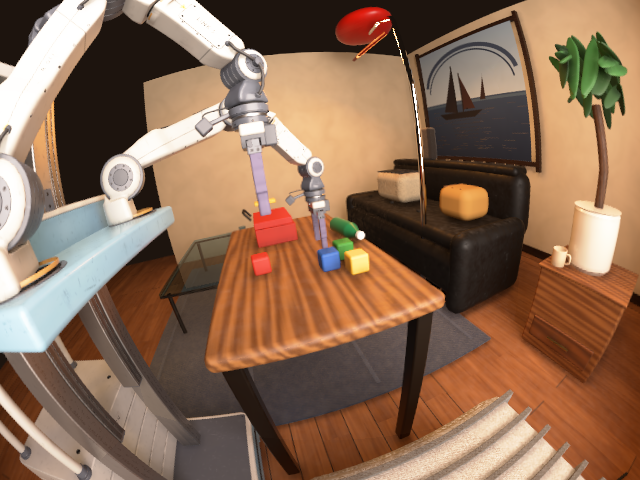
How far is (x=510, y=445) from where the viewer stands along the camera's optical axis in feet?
1.267

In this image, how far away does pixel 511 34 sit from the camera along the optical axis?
1426mm

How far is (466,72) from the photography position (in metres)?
2.235

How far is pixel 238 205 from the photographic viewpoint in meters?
3.343

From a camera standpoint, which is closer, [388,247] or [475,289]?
[475,289]

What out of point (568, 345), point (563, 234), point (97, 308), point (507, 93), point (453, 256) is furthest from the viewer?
point (507, 93)

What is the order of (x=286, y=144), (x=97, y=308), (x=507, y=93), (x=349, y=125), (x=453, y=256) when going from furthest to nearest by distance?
(x=349, y=125), (x=507, y=93), (x=453, y=256), (x=286, y=144), (x=97, y=308)

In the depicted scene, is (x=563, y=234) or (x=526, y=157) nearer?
(x=563, y=234)

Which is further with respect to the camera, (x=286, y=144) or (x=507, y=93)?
(x=507, y=93)

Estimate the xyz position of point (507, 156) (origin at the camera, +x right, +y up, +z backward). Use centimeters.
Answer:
(201.5, 89.7, -212.2)

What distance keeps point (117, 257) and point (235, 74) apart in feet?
1.110

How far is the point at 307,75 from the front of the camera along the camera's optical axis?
305.0 centimetres

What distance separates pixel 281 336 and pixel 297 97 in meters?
3.387

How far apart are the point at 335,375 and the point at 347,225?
83.1 centimetres

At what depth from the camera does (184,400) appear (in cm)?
110.6

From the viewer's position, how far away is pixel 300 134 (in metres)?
3.284

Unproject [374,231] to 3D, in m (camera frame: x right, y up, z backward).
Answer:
(0.552, 0.086, -2.545)

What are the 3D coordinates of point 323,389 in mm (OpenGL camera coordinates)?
(18, -778, -1172)

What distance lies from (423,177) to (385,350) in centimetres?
119.4

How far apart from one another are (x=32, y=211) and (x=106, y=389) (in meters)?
0.711

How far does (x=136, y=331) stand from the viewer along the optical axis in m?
1.786

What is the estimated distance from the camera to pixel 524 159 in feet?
6.284

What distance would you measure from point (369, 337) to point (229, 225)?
8.444 ft
